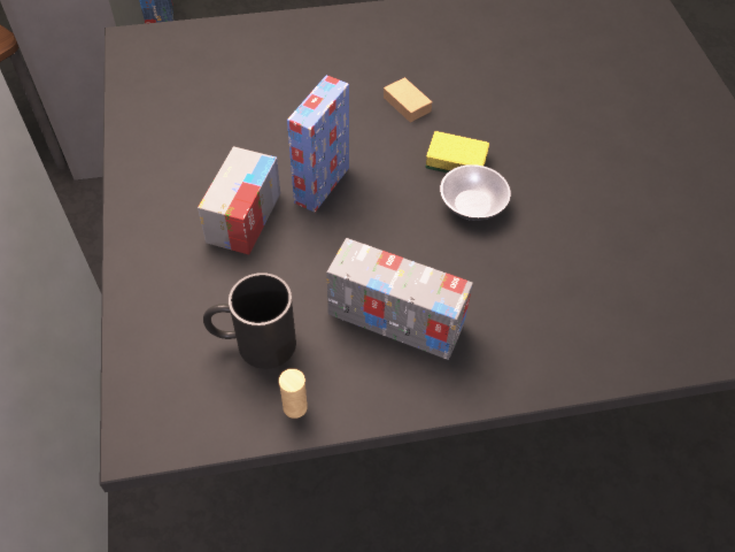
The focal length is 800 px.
Operator: Range to the box at (x=319, y=143)? Tell me briefly.
Robot: Roughly 107.5 cm from the viewpoint.
Operator: Let me know the depth of the cylinder at (x=293, y=393). Tell me briefly.
Robot: Approximately 92.2 cm.
Operator: Need depth of the surface at (x=267, y=353) from the camera. Tell me briefly.
Robot: 98.3 cm or so.
Operator: Could you estimate how far the surface at (x=186, y=329) is from the camera? Answer in a sentence.
Robot: It's roughly 104.5 cm from the lens.
